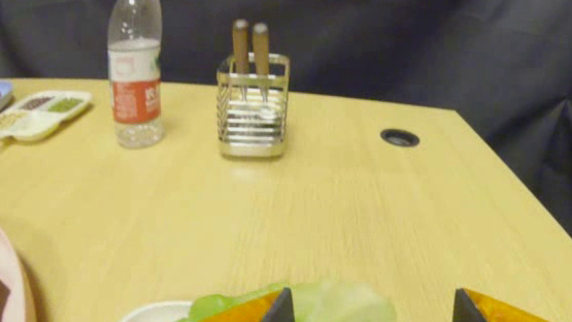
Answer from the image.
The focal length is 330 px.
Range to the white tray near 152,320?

18.5 centimeters

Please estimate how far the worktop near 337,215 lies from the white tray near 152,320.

20.2 centimeters

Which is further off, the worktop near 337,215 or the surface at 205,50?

The surface at 205,50

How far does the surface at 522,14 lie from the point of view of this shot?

53.3 centimeters

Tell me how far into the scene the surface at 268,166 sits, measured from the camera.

37.8 centimeters

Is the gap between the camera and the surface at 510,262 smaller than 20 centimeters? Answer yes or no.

No

